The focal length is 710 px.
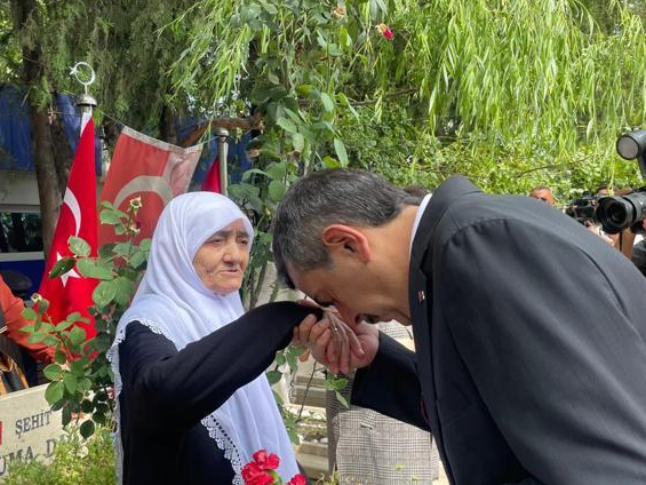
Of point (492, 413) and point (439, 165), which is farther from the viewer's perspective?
point (439, 165)

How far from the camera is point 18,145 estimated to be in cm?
1026

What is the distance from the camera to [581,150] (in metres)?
5.73

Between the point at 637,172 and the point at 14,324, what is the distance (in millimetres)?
5999

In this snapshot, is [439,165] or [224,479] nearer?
[224,479]

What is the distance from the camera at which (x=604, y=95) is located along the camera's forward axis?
551cm

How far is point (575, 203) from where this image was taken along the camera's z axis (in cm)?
310

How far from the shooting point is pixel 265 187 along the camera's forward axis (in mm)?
2516

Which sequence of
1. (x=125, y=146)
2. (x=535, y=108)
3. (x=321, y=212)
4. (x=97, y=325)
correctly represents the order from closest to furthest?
(x=321, y=212)
(x=97, y=325)
(x=125, y=146)
(x=535, y=108)

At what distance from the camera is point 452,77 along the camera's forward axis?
4.98 meters

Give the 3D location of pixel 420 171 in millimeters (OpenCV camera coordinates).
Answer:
(775, -570, 5748)

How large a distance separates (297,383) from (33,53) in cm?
392

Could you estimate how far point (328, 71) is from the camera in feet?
8.66

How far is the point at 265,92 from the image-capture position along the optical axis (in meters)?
2.40

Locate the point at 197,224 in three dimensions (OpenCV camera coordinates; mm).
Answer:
(-351, -49, 1987)

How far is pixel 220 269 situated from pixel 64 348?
0.71m

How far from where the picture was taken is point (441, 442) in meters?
1.05

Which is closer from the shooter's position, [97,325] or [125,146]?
[97,325]

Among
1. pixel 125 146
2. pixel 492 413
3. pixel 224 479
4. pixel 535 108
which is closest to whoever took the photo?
pixel 492 413

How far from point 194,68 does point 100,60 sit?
6.93 feet

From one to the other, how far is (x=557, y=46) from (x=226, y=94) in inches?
111

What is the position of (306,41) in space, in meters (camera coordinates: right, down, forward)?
(-0.06, -0.77, 2.77)

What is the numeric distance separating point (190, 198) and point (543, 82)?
358cm
